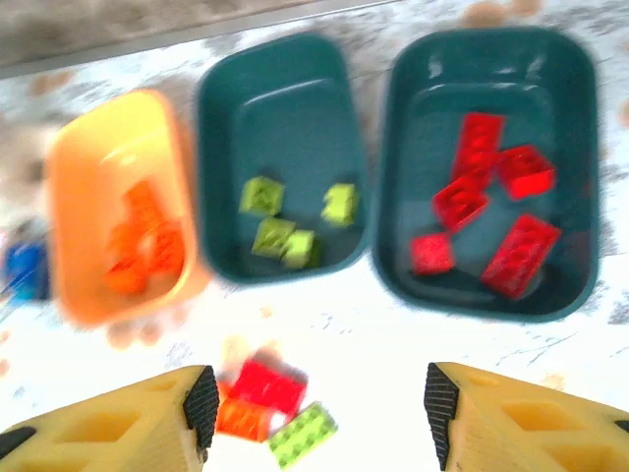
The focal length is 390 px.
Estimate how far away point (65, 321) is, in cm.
46.0
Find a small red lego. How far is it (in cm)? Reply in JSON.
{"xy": [430, 250], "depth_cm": 33.8}
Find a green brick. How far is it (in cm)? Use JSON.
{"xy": [313, 425], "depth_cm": 34.5}
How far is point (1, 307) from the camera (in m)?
0.492
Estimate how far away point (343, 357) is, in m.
0.362
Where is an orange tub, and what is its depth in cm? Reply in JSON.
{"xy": [121, 145], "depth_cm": 48.2}
